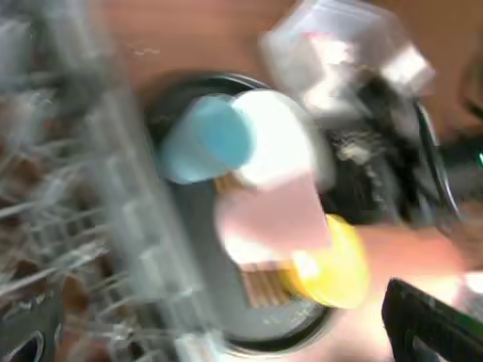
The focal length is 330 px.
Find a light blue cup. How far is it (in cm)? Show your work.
Location: (208, 145)
Edges: (186, 111), (218, 175)
Size in the image = sqrt((218 - 186)^2 + (175 - 111)^2) = 72 px
Actual size: about 6.8 cm
Depth = focal length * actual size / size in the image = 330 * 6.8 / 72 = 31.2 cm
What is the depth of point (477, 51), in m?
0.724
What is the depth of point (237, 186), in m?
0.422
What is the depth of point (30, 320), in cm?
8.0
